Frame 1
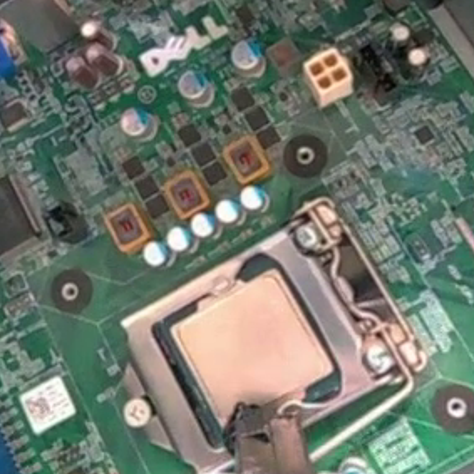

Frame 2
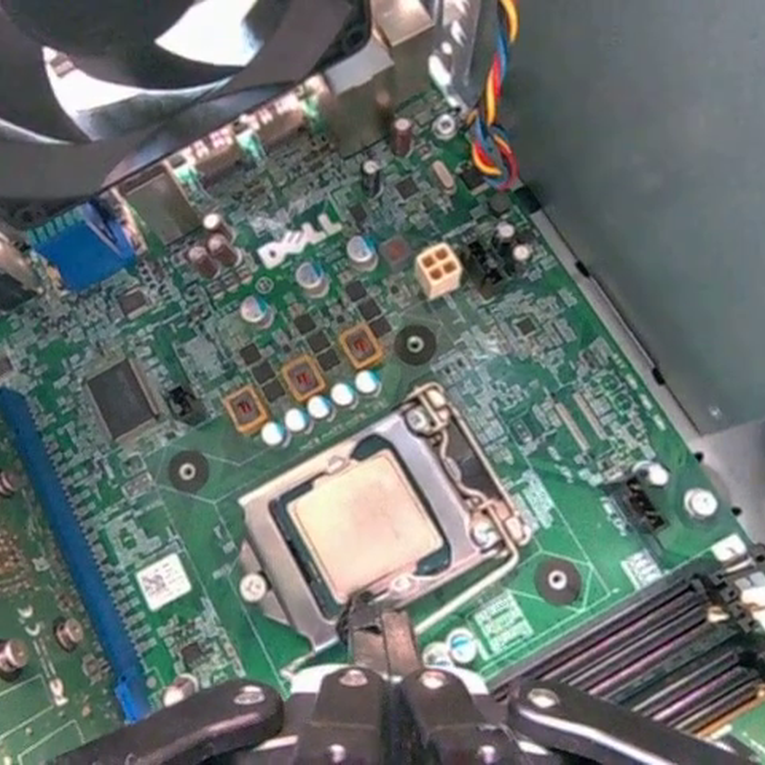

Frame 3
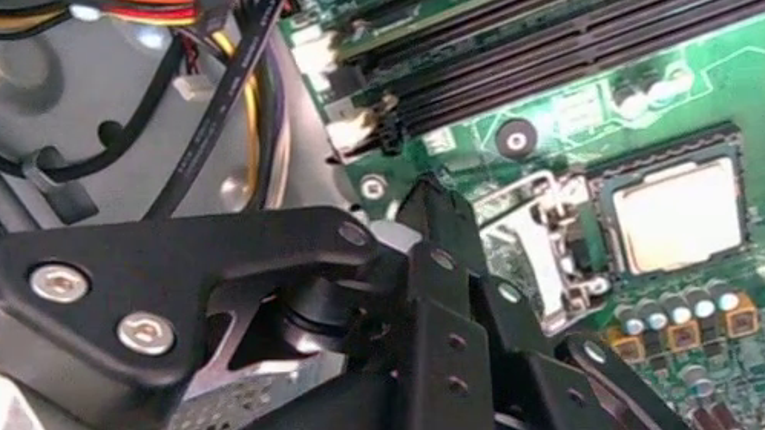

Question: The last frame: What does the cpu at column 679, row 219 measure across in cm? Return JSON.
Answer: {"estimate_cm": 3.5}

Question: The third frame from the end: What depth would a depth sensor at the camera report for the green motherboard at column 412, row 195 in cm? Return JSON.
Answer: {"estimate_cm": 17.9}

